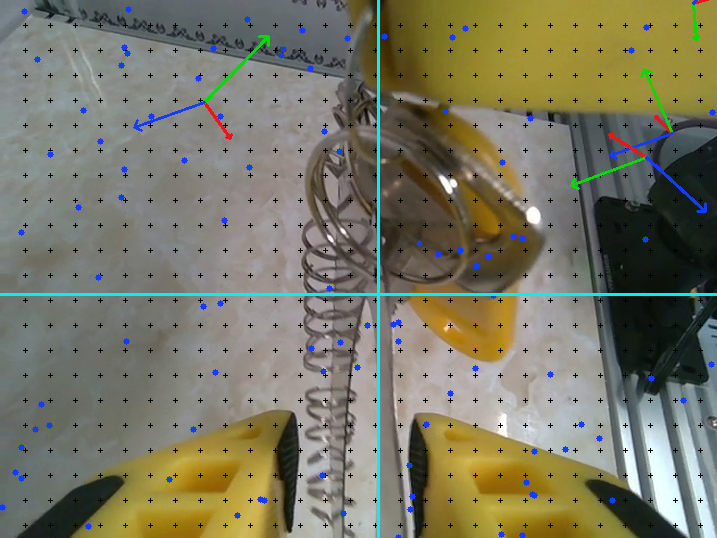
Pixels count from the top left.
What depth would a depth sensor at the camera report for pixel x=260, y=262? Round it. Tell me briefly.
The z-distance from the camera to pixel x=260, y=262 is 0.39 m.
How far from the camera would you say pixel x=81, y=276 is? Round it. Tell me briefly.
The distance from the camera to pixel x=81, y=276 is 0.37 m.
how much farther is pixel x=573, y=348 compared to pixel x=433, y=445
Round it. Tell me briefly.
With pixel x=433, y=445 set to zero depth, pixel x=573, y=348 sits at 0.30 m.
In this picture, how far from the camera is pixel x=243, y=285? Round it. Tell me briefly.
From the viewpoint of this photo, pixel x=243, y=285 is 0.38 m away.
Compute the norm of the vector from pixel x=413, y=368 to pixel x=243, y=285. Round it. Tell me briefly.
A straight line from pixel x=413, y=368 to pixel x=243, y=285 would be 0.16 m long.
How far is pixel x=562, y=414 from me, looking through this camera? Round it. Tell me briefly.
Pixel x=562, y=414 lies at roughly 0.34 m from the camera.
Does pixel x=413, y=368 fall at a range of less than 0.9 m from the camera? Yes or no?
Yes.
